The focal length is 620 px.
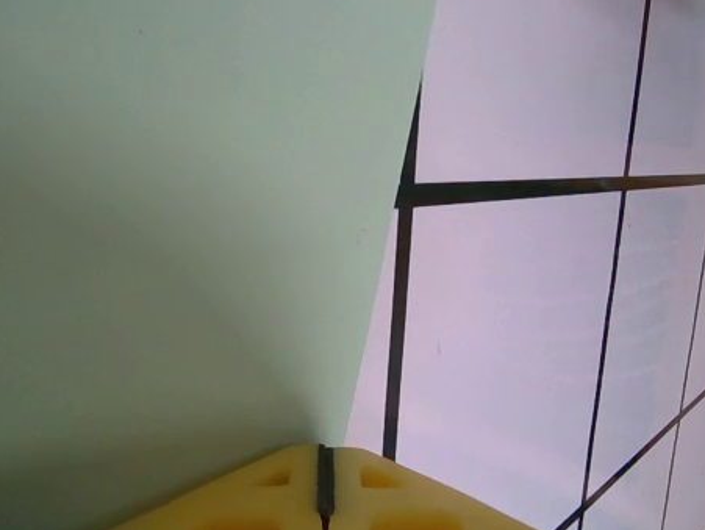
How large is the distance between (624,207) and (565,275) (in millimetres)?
39

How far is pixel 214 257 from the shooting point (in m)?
0.08

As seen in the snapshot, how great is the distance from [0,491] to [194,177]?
39 mm

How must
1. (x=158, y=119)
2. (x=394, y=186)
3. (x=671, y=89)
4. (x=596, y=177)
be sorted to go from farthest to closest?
1. (x=671, y=89)
2. (x=596, y=177)
3. (x=394, y=186)
4. (x=158, y=119)

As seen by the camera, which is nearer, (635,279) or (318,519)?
(318,519)

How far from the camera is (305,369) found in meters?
0.09

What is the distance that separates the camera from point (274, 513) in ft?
0.23

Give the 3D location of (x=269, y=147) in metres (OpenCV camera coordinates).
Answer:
(-0.011, -0.015, 0.079)

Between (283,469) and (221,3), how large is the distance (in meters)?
0.06

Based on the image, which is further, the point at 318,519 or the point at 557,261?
the point at 557,261

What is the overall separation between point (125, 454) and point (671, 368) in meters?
0.23

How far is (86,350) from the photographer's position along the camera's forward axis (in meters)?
0.07

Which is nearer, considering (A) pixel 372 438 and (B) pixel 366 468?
(B) pixel 366 468

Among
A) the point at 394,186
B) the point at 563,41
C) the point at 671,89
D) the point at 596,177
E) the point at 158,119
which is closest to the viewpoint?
the point at 158,119

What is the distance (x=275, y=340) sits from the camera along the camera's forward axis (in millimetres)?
85

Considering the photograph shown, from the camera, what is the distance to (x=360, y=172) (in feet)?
0.30

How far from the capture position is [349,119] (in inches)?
3.51

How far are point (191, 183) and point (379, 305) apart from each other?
1.66 inches

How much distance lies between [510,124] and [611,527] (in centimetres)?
16.7

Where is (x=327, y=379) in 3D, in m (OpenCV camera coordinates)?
(-0.004, 0.018, 0.096)

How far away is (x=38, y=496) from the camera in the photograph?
0.209 feet

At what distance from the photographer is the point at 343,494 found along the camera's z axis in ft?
0.25

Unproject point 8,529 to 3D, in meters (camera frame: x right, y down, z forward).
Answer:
(-0.036, 0.027, 0.062)
